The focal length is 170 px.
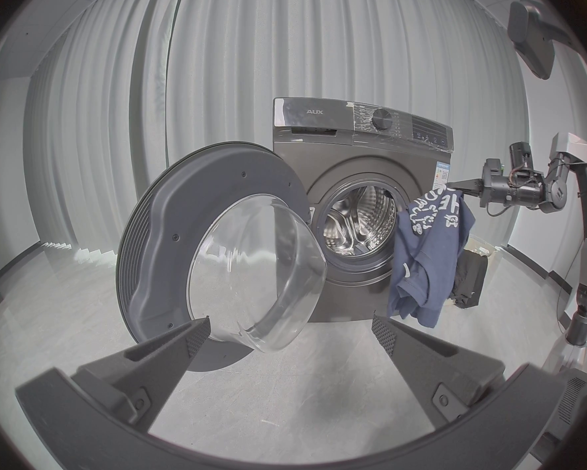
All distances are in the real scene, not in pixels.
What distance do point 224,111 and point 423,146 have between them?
988 mm

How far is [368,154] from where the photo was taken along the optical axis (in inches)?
17.30

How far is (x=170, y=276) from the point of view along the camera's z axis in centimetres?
17.6

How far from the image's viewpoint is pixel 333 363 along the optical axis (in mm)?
558

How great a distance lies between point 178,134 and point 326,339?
135.2cm

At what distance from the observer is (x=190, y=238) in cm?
19.1

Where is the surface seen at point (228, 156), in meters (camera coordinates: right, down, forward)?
(-0.087, -0.107, 0.210)

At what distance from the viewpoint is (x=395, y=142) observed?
0.418 meters

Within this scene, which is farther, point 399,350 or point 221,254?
point 221,254

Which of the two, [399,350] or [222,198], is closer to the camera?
[399,350]

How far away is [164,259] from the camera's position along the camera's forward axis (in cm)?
16.6

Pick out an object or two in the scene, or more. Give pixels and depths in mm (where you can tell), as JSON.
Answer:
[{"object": "open door", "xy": [222, 244], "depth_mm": 215}, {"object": "washing machine", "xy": [360, 196]}]

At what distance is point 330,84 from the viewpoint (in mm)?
784

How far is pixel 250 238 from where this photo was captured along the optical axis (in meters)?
0.240

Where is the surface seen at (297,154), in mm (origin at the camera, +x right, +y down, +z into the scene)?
(12, -221, 443)

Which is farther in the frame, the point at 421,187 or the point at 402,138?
the point at 421,187

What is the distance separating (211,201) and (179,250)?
73mm

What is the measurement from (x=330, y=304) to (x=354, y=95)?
112.9 cm
